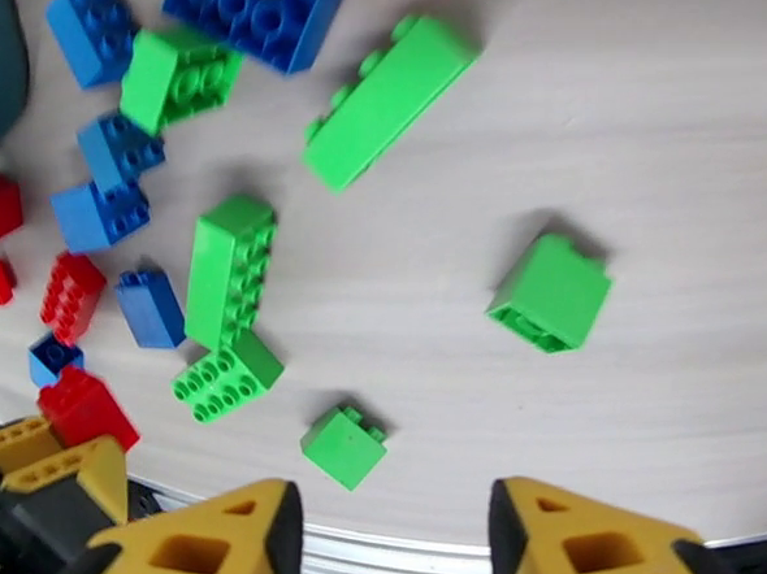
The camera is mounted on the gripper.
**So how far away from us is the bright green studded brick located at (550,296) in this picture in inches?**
Approximately 7.1 inches

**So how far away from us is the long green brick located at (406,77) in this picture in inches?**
Approximately 6.2 inches

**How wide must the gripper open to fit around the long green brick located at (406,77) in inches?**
Approximately 0.8 inches

